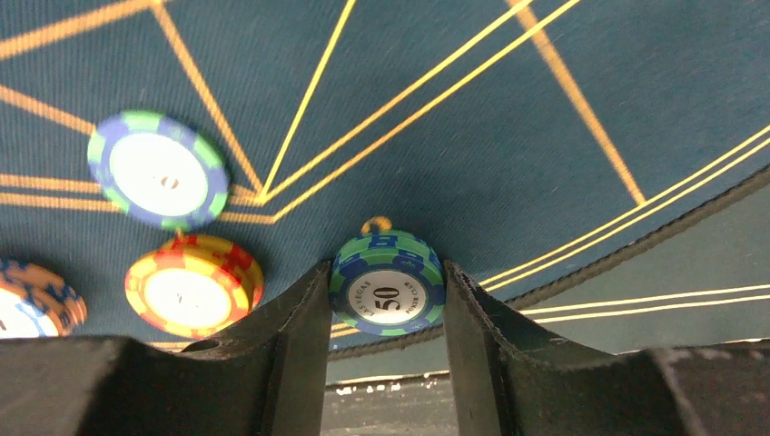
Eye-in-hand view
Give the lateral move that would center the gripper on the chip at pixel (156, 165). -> Close to 6.8 centimeters to the left.
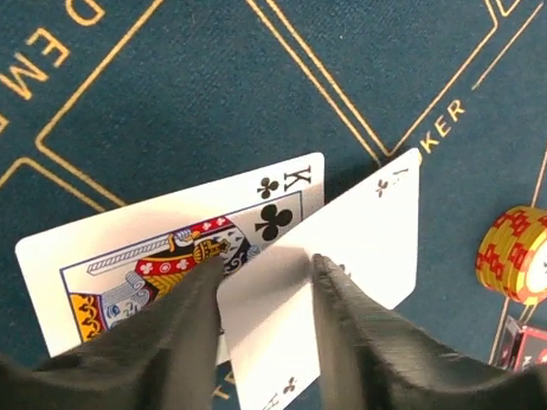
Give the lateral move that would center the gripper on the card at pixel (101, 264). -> Close to 4.1 centimeters to the left.
